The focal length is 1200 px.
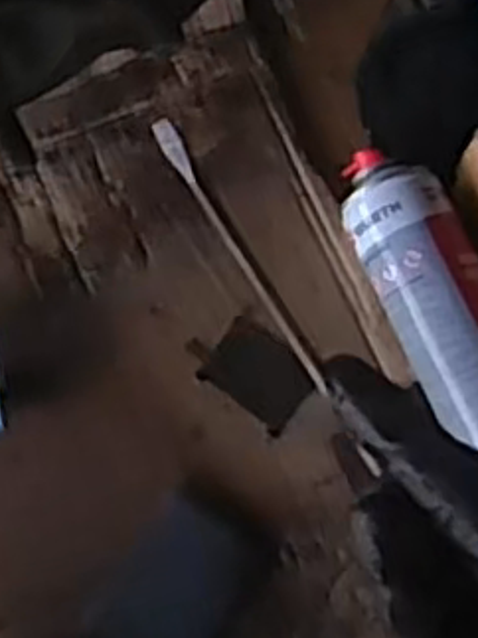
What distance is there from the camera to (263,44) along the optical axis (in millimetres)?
801

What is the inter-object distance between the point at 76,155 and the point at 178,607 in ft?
0.95

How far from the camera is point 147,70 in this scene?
78.8 cm

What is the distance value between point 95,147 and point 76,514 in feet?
0.77

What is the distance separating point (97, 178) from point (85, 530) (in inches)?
8.79

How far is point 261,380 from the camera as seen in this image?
75.2 centimetres

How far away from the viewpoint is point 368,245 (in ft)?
2.42

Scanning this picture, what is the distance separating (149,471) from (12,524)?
88 mm

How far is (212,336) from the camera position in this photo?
755 millimetres

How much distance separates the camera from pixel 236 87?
2.606 ft

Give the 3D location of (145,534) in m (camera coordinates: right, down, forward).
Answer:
(-0.057, 0.129, 0.723)

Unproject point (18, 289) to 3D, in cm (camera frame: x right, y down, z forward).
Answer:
(-13.8, -1.9, 74.5)

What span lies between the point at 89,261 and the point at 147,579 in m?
0.20

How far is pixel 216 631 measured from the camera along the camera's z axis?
2.336 ft

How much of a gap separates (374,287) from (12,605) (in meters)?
0.29

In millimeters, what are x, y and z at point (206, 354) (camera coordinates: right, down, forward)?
(-21, 22, 750)

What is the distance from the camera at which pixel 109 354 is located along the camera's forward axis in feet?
2.43

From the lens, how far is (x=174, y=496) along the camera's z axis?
2.392 feet
